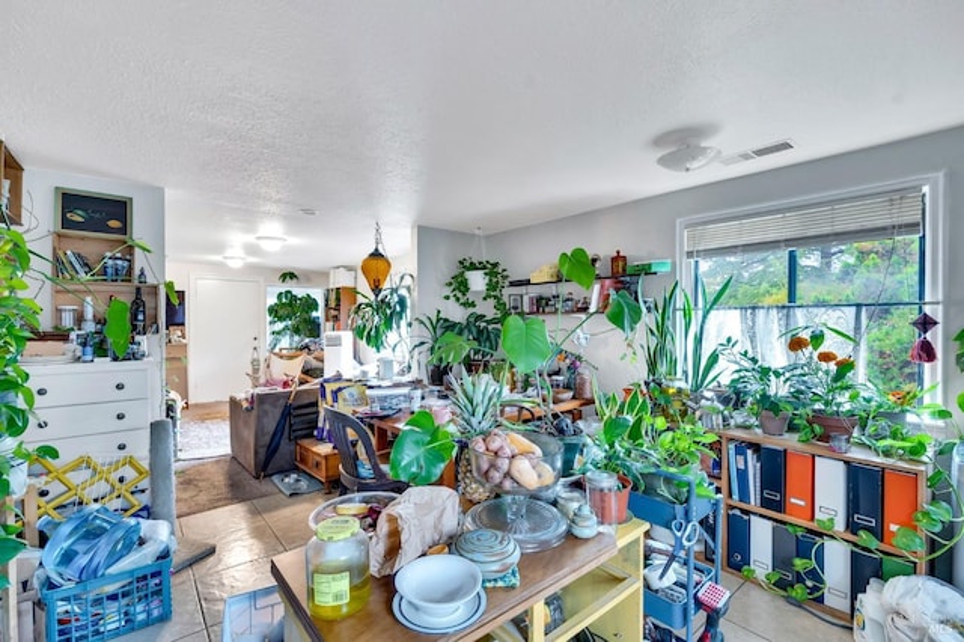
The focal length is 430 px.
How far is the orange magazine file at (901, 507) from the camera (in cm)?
189.3
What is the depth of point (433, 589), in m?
0.88
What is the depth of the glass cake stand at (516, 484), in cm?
113.4
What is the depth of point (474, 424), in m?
1.25
